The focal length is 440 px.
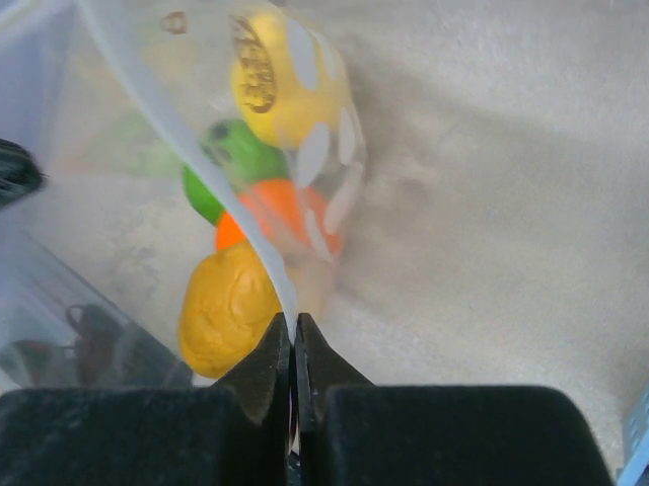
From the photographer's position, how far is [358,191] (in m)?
0.322

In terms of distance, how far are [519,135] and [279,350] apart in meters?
0.232

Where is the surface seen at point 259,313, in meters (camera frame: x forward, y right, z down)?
(0.177, -0.027, 0.029)

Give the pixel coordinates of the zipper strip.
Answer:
(197, 172)

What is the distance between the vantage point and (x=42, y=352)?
0.374 metres

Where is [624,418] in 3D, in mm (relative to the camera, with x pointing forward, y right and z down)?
(251, 166, 98)

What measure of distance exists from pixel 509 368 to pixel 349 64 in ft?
0.779

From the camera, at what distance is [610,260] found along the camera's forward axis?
0.832 feet

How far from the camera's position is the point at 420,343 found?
309mm

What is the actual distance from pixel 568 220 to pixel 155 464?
0.281m

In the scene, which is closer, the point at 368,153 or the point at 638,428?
the point at 638,428

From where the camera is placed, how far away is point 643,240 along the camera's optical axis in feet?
0.808

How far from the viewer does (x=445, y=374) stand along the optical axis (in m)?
0.301

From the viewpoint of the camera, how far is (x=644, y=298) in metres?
0.247

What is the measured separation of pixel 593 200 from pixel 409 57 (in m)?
0.149

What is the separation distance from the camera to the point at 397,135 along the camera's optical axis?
313 mm

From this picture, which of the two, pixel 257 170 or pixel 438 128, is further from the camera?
pixel 438 128
